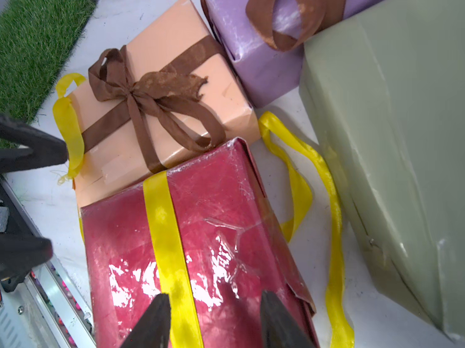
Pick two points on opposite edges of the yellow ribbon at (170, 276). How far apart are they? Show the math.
Physical span ≈ 2.0 cm
Endpoints: (159, 279), (188, 273)
Span in pixels = √((188 − 159)² + (279 − 273)²) = 30 px
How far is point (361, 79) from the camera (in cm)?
12.6
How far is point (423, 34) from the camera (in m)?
0.120
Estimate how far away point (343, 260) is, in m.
0.168
